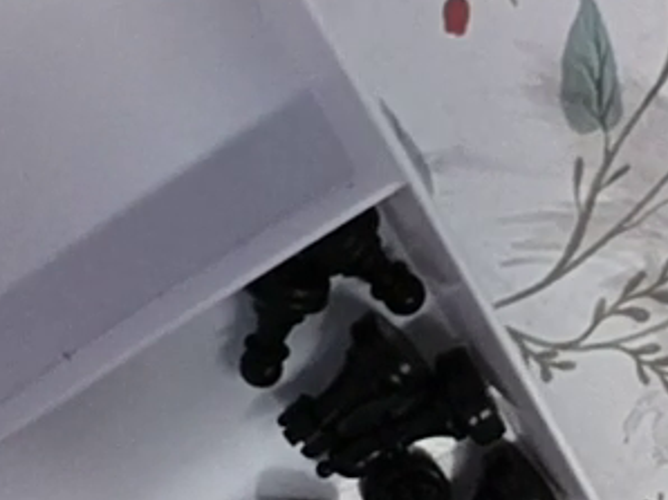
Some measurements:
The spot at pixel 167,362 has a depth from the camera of 14.3 centimeters.
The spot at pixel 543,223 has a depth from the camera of 15.0 centimeters.
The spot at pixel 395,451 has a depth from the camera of 14.3 centimeters.
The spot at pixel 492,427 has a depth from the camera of 13.6 centimeters.
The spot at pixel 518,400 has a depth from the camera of 12.8 centimeters.
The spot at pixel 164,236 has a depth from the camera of 13.9 centimeters.
